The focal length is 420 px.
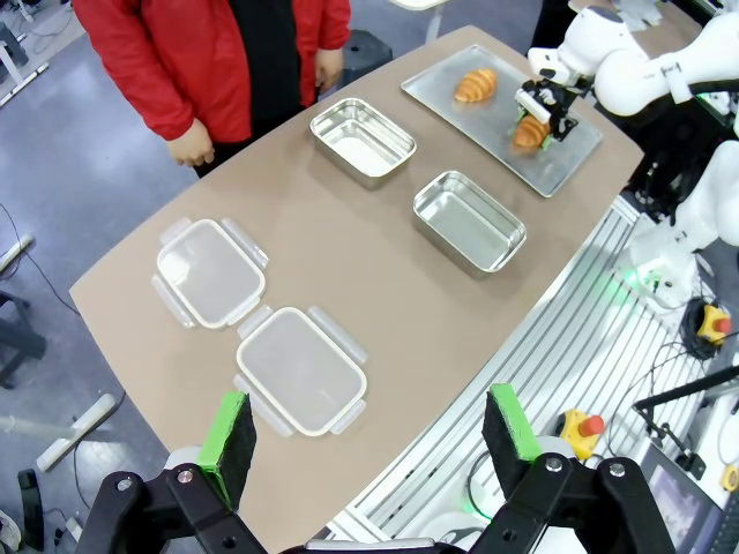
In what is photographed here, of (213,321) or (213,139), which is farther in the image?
(213,139)

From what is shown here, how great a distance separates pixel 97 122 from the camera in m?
1.925

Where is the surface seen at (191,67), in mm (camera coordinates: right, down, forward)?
(-330, -400, 657)

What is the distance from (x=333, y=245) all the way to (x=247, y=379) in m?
0.263

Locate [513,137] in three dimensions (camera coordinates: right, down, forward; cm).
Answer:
(31.3, -31.6, 83.9)

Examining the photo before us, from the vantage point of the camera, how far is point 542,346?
809 millimetres

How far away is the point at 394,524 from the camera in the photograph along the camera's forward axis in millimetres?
666

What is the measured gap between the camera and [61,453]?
1268 mm

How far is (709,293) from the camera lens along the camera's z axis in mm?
868

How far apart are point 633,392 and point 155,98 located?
3.771ft

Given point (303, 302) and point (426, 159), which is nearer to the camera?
point (303, 302)

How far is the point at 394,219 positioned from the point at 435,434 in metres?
0.397

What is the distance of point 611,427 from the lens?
0.756m

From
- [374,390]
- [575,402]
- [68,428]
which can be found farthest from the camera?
[68,428]

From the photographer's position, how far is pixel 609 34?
1.789 ft

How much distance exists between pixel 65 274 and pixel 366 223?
1.638 m

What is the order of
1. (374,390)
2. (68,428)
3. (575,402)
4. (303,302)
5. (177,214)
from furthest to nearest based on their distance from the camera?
(68,428), (575,402), (177,214), (303,302), (374,390)

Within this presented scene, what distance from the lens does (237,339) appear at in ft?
2.078

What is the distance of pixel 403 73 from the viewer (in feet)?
2.937

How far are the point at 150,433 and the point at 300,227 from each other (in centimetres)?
117.7

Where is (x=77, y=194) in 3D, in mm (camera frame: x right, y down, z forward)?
(-1481, -452, 1739)

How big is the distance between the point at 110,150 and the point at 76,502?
67.56 inches
